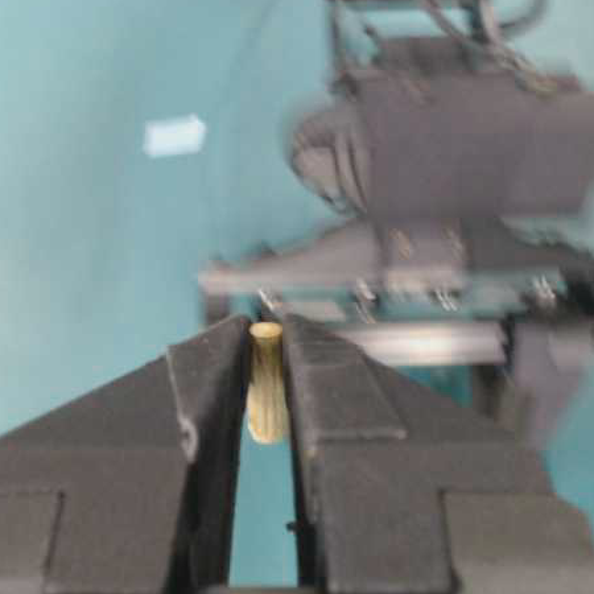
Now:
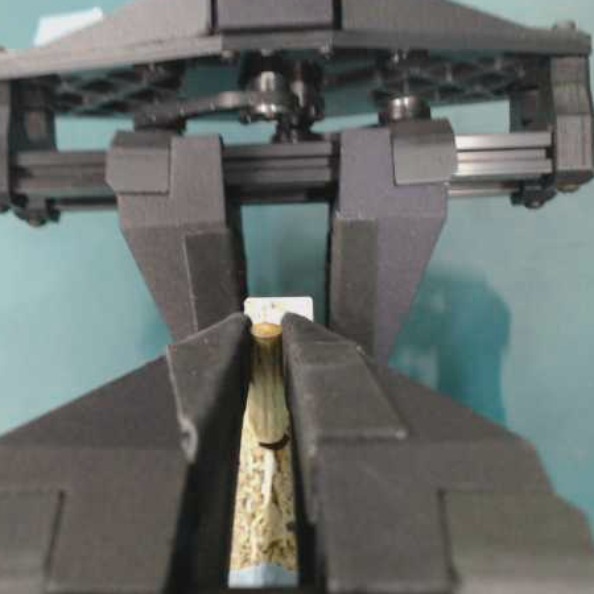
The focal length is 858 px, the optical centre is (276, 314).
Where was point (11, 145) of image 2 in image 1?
hidden
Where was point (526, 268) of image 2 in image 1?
hidden
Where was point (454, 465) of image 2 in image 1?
on the gripper
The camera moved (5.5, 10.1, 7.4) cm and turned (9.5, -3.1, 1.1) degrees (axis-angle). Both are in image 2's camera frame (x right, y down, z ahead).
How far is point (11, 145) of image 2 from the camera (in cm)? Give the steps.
Match in image 1: hidden, so can't triangulate
Depth: about 19.6 cm
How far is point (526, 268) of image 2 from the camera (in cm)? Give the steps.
Match in image 1: hidden, so can't triangulate
Depth: about 25.7 cm
